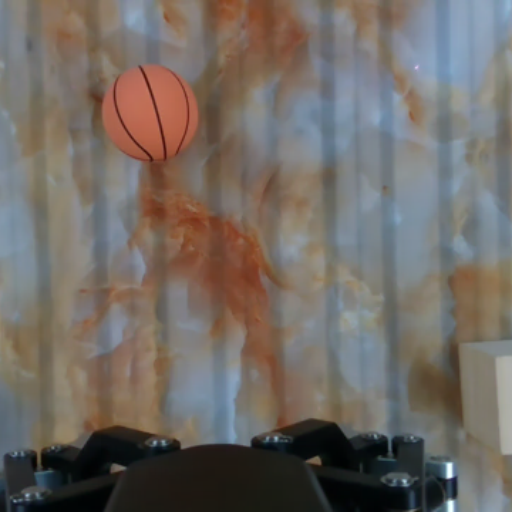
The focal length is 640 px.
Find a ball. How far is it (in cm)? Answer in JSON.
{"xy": [150, 108], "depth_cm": 38.8}
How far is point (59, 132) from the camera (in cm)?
44.3
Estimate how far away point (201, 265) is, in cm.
44.8
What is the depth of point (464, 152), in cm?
44.7
